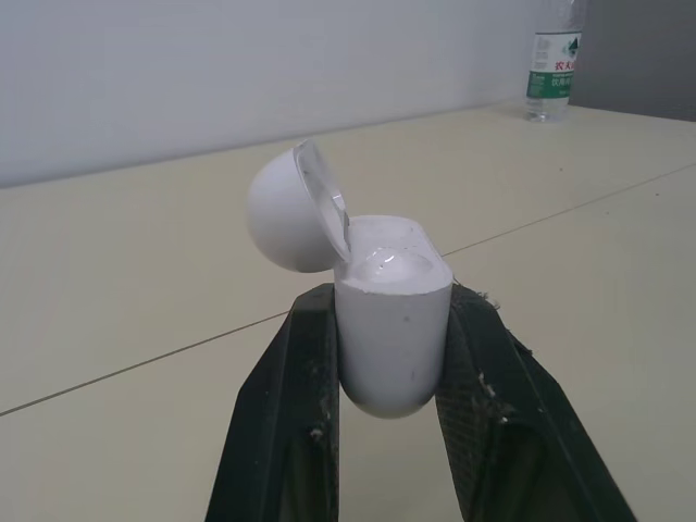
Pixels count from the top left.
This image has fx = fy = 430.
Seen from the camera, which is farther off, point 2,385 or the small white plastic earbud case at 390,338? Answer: point 2,385
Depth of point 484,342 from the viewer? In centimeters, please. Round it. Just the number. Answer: 7
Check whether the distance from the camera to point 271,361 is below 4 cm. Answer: no
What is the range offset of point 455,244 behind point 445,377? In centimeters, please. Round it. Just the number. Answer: 25
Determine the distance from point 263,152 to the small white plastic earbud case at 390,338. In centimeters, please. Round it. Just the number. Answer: 57
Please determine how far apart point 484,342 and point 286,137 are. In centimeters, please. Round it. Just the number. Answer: 63
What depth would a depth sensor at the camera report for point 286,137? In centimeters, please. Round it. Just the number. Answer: 65
